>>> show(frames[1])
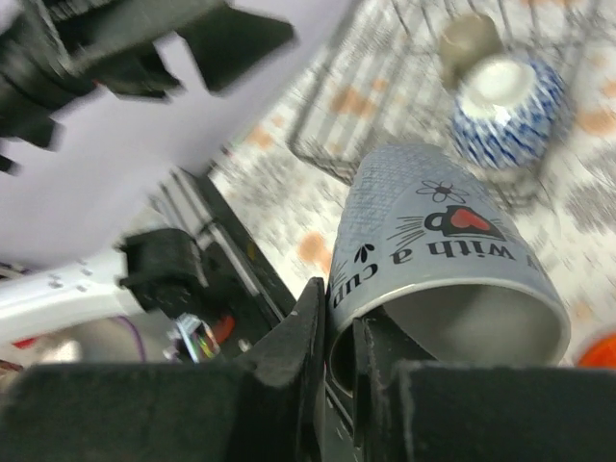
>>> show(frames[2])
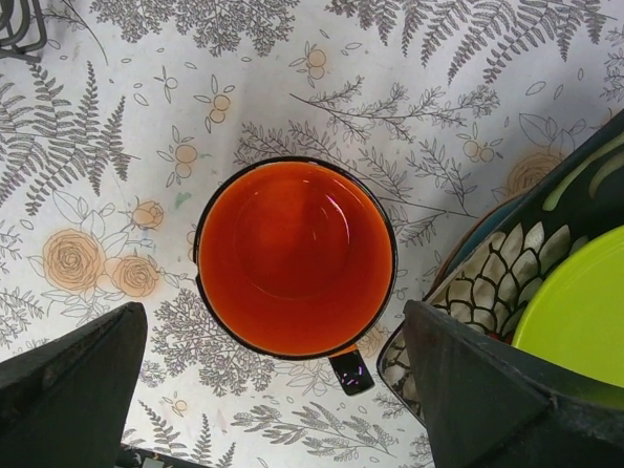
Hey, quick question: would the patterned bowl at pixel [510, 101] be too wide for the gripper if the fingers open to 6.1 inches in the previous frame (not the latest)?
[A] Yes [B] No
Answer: B
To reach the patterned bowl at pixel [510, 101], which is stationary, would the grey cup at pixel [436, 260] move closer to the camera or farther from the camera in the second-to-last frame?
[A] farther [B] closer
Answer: A
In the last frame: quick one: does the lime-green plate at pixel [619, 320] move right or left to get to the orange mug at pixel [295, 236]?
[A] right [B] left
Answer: B
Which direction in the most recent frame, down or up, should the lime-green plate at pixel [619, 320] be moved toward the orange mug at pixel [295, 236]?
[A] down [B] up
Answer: B
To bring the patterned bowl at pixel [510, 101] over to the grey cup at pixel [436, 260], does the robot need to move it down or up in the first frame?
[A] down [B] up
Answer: A
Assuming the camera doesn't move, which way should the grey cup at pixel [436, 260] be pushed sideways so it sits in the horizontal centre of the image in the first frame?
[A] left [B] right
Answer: A
